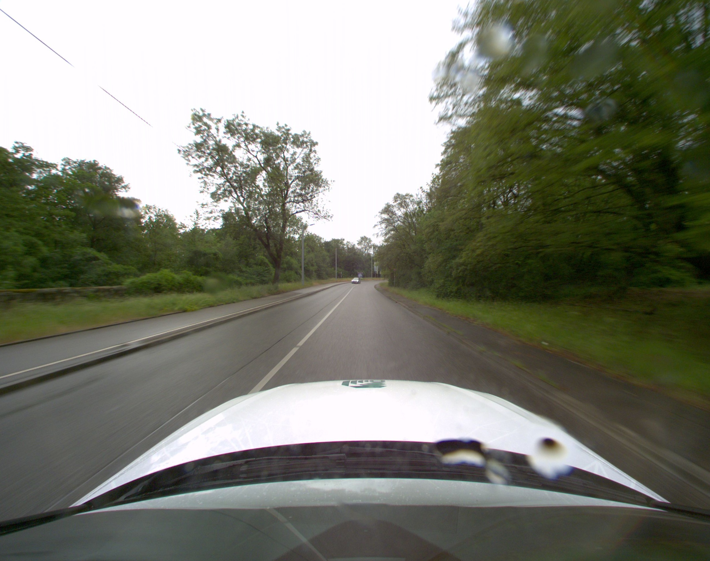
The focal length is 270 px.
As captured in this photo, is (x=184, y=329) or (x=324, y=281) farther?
(x=324, y=281)

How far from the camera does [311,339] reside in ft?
22.9

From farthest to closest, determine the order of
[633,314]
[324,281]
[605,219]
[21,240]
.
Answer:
[324,281]
[21,240]
[633,314]
[605,219]

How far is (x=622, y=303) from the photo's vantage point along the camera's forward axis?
11677mm

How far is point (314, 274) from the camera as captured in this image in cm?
5812

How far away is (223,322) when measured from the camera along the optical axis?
31.6 feet

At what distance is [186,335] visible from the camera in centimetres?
761

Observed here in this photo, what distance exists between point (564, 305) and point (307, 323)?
497 inches

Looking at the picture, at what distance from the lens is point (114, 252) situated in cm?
3710

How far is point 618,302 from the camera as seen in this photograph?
11808 millimetres

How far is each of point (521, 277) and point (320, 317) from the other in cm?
1374

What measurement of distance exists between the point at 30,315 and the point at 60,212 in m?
27.7

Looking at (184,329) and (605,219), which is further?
(184,329)

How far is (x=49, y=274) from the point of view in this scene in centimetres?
2052

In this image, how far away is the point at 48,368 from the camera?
4.53 m

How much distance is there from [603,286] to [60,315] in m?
23.2

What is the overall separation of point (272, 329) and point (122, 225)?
39.6m

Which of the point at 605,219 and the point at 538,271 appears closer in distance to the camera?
the point at 605,219

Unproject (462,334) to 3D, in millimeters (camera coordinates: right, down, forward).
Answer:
(2671, 1426, 6907)

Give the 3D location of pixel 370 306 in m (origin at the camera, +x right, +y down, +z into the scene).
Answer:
(0.63, 1.60, 15.92)

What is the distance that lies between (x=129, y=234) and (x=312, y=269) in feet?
90.5

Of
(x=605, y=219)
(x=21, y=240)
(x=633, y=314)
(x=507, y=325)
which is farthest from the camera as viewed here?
(x=21, y=240)

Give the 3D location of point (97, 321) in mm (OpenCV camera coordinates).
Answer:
(-8325, 1341, 8411)
